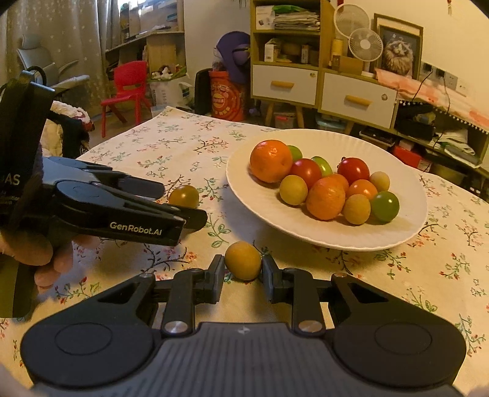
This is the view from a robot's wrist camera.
far object the white plate vs the green fruit at 323,164: The green fruit.
width (the yellow-green fruit at 241,256): 3 cm.
the red tomato at 306,168 depth from viewpoint: 21 cm.
